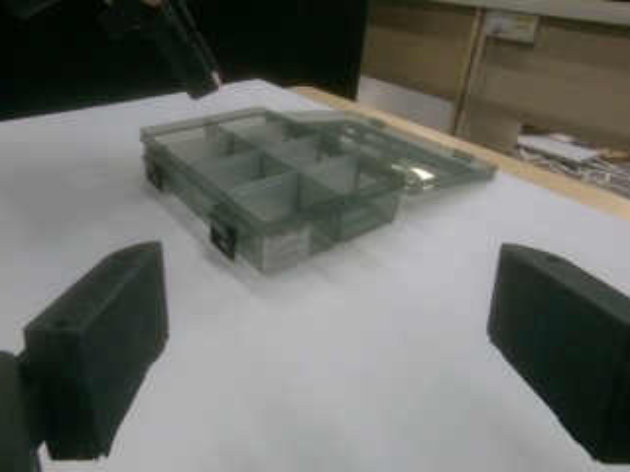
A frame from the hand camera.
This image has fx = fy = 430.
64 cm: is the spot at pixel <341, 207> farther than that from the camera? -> Nope.
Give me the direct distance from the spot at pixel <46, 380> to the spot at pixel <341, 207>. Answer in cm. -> 23.3 cm.
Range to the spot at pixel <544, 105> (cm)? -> 151.6 cm.
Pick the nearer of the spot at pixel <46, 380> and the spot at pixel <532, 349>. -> The spot at pixel <46, 380>.
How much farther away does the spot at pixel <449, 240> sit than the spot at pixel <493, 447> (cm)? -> 13.2 cm.
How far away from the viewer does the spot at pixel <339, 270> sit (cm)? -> 28.6 cm.
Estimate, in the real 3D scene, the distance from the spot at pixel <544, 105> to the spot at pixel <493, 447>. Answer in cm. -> 159.8 cm.
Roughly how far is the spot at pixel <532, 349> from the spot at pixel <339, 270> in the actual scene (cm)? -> 19.5 cm.
